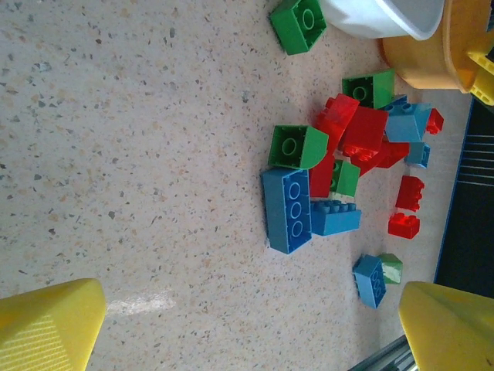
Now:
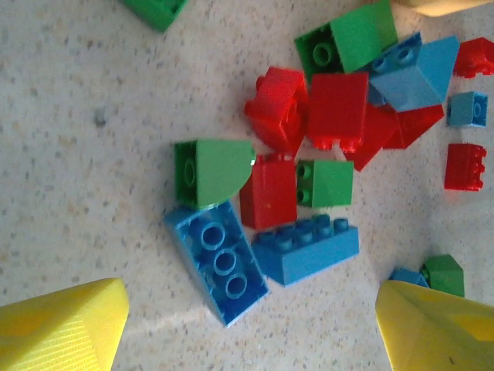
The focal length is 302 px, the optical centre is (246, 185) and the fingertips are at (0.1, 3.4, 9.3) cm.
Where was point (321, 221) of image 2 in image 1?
[338, 203]
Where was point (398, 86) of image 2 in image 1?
[397, 125]
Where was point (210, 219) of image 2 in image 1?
[294, 179]
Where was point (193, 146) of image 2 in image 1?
[302, 129]
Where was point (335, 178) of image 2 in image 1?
[351, 176]
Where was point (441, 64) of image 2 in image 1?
[424, 119]
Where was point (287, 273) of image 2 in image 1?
[326, 227]
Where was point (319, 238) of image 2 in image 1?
[342, 210]
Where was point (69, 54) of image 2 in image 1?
[241, 52]
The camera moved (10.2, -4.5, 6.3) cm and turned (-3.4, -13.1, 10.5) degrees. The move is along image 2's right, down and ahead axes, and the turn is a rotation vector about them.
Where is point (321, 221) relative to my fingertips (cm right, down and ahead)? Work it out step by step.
Same point in image 1: (338, 203)
Lens distortion: small
Without the rotation = (338, 203) rotated by (3.4, 13.1, -10.5) degrees = (421, 160)
Parallax in x = 421 − 321 = 100 px
Pixels from centre = 421 − 246 = 175 px
Depth = (focal length × move right − pixels from centre × move ahead) / parallax = (302 × 10.2 − 175 × 6.3) / 100 = (3080.4 − 1102.5) / 100 = 1977.9 / 100 = 19.8 cm
Right of the camera = (x − centre x) × depth / focal length = (321 − 246) × 19.8 / 302 = 4.9 cm
Down from the camera = (y − centre y) × depth / focal length = (221 − 185) × 19.8 / 302 = 2.4 cm
From the fingertips = (right, down, depth) − fingertips = (4.9, 2.4, 19.8) − (0.1, 3.4, 9.3) = (4.8, -1.0, 10.5) cm
Between the fingers? no
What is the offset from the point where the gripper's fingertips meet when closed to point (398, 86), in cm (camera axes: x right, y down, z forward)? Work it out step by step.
Same point in image 1: (397, 125)
Lens distortion: small
Without the rotation = (397, 125) rotated by (3.4, 13.1, -10.5) degrees = (481, 57)
Parallax in x = 481 − 398 = 83 px
Pixels from centre = 481 − 246 = 235 px
Depth = (focal length × move right − pixels from centre × move ahead) / parallax = (302 × 10.2 − 235 × 6.3) / 83 = (3080.4 − 1480.5) / 83 = 1599.9 / 83 = 19.3 cm
Right of the camera = (x − centre x) × depth / focal length = (398 − 246) × 19.3 / 302 = 9.7 cm
Down from the camera = (y − centre y) × depth / focal length = (86 − 185) × 19.3 / 302 = -6.3 cm
From the fingertips = (right, down, depth) − fingertips = (9.7, -6.3, 19.3) − (0.1, 3.4, 9.3) = (9.6, -9.7, 10.0) cm
Between the fingers? no
